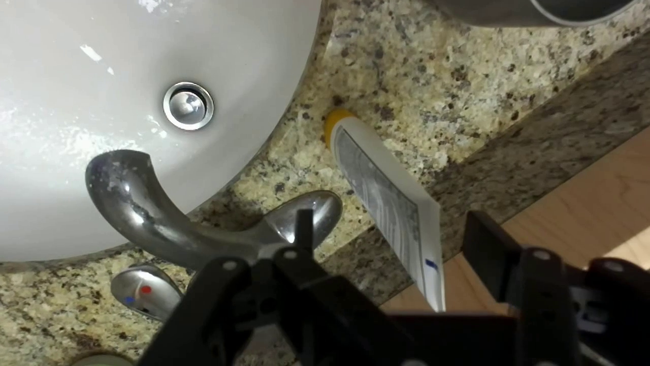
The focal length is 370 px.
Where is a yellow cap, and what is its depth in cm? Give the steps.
Position in the image: (337, 115)
Edges: (324, 136), (346, 110)
Size in pixels = sqrt((346 - 324)^2 + (136 - 110)^2) = 34 px
Real size ≈ 2.4 cm
Depth = focal length * real size / size in pixels = 370 * 2.4 / 34 = 26.1 cm
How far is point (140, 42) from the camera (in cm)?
23.8
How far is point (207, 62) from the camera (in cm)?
25.0
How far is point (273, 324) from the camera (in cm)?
12.0
